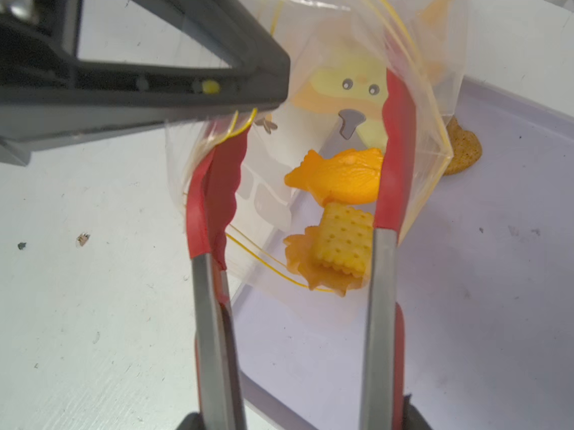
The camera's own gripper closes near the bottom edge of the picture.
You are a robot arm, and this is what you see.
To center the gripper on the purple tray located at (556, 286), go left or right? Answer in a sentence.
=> Compared with the jaws, the purple tray located at (556, 286) is off to the right.
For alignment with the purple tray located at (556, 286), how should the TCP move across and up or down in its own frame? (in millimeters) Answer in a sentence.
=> The gripper should go 188 millimeters to the right and 45 millimeters down.
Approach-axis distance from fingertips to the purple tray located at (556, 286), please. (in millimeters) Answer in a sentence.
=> Along the gripper's pointing direction, the purple tray located at (556, 286) lies ahead of the fingertips by 129 millimeters.
